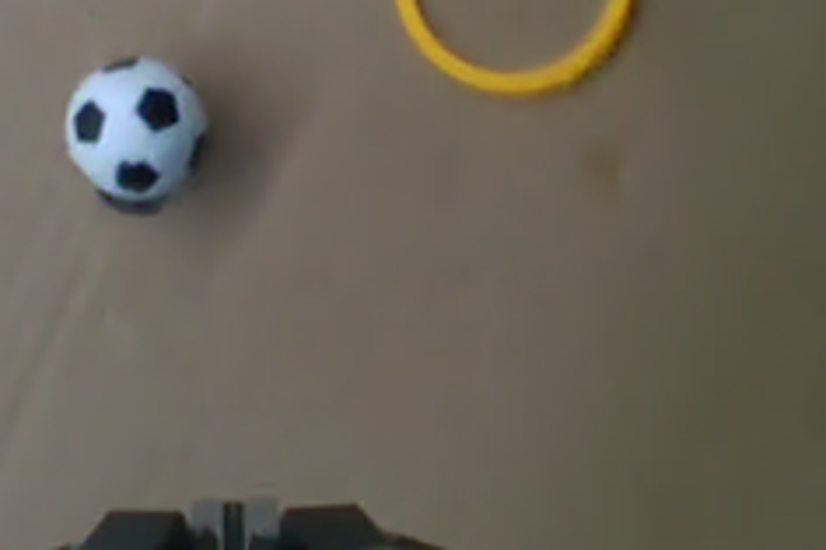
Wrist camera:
- Determine the physical width of the ball seen at column 131, row 113. In centimetres, please. Digits only.
= 3.2
- Tell me the distance from the viewpoint to the ball seen at column 131, row 113. In centimetres, please. Digits only.
= 38.0
